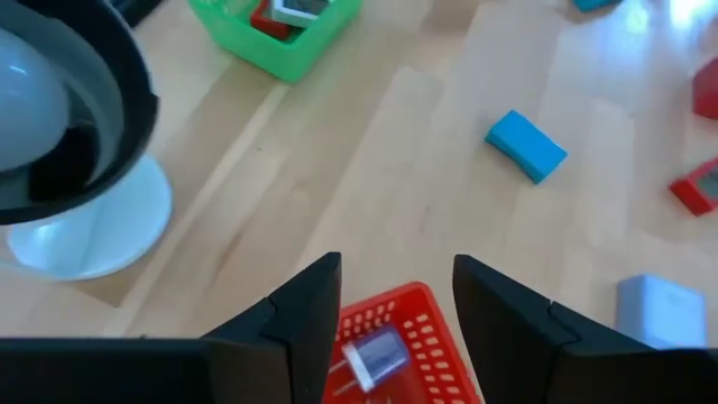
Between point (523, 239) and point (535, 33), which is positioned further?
point (535, 33)

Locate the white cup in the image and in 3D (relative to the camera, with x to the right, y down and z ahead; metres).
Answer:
(25,107), at (-0.133, -0.039, 0.142)

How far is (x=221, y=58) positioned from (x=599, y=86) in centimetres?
37.5

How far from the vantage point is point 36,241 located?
0.783 feet

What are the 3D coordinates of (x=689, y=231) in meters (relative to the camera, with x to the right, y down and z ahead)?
(0.280, 0.022, 0.308)

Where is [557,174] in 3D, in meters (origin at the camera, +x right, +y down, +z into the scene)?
(0.172, -0.028, 0.319)

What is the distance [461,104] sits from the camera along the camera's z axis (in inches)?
13.39

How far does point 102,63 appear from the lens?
0.531 feet

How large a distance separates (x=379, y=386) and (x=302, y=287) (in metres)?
0.185

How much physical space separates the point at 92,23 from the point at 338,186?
0.181 metres

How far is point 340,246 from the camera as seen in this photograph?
0.273 metres

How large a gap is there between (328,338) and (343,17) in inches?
12.81

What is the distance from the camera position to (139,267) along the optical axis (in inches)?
9.93

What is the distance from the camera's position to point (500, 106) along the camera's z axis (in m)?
0.344

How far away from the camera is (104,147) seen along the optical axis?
17.1cm

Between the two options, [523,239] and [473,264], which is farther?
[523,239]

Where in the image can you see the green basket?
[275,28]

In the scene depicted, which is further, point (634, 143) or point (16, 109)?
point (634, 143)

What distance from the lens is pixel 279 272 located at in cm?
26.1
